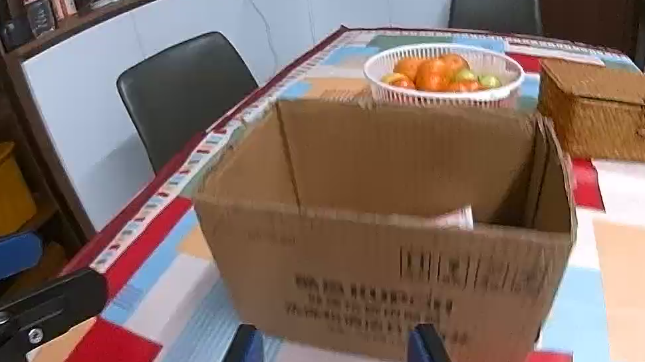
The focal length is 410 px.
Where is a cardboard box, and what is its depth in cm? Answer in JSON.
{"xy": [323, 239], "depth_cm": 23.4}
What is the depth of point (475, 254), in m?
0.20
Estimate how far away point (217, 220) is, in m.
0.26
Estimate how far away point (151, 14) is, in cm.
105.4
